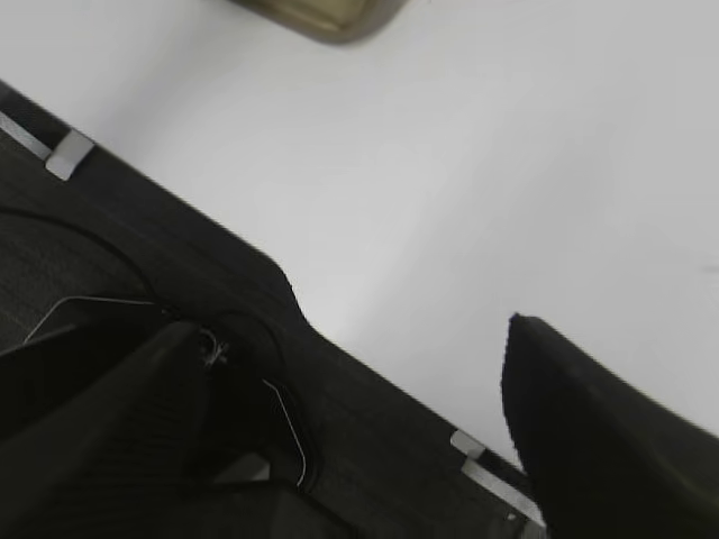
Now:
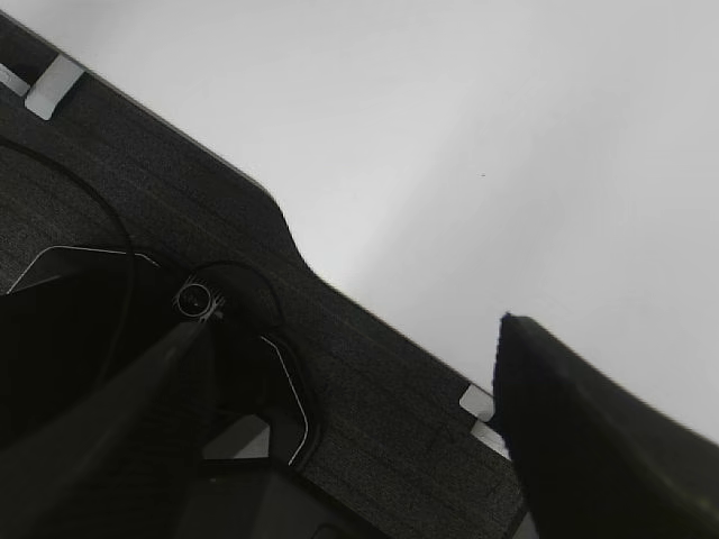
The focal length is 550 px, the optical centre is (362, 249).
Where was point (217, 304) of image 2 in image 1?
[221, 350]
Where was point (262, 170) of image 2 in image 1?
[272, 245]
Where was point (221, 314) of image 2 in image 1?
[225, 359]
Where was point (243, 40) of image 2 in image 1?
[257, 143]
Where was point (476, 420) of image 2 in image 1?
[466, 458]
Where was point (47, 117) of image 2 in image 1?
[66, 178]
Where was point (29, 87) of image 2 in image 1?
[51, 151]
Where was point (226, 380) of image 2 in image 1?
[229, 421]
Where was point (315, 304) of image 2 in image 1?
[312, 349]
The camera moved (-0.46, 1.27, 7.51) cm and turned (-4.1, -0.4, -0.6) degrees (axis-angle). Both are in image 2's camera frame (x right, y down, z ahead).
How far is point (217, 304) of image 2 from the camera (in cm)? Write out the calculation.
In image 1: (221, 350)
Lens distortion: small
Corrected for the turn = (221, 350) rotated by (4.1, 0.4, 0.6) degrees = (226, 308)
Shift in x = 226 - 217 = 9 px, too small to triangulate
Depth by eye: about 80.1 cm
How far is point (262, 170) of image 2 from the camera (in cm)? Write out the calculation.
In image 1: (272, 245)
Lens distortion: small
Corrected for the turn = (272, 245) rotated by (4.1, 0.4, 0.6) degrees = (276, 205)
Shift in y = 205 - 170 = 35 px
Pixels from centre = 205 - 249 = -44 px
Depth = (focal length * move down - pixels from centre * move ahead) / shift = (550 * 1.27 - (-44) * 7.51) / 35 = (698.5 - (-330.44)) / 35 = 1028.94 / 35 = 29.4 cm
